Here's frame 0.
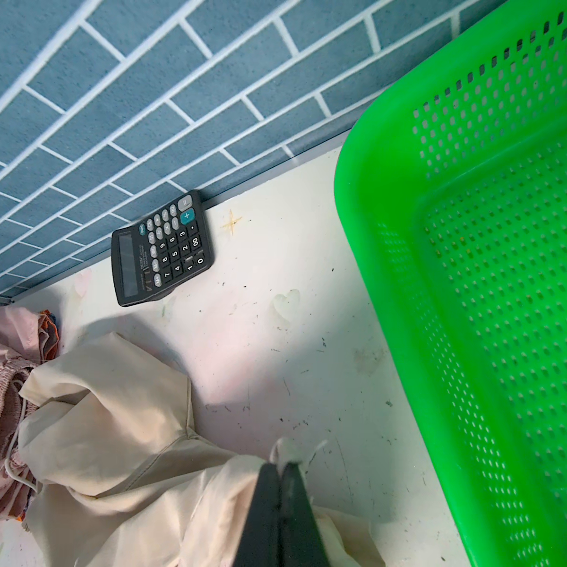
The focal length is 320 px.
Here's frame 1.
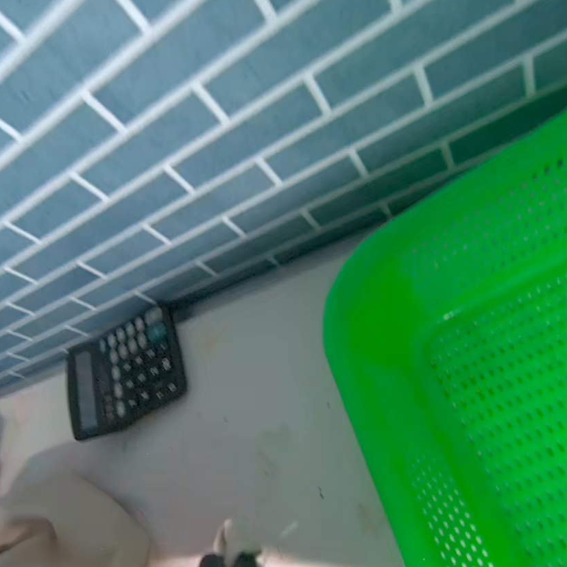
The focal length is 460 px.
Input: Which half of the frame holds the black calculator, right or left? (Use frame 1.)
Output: left
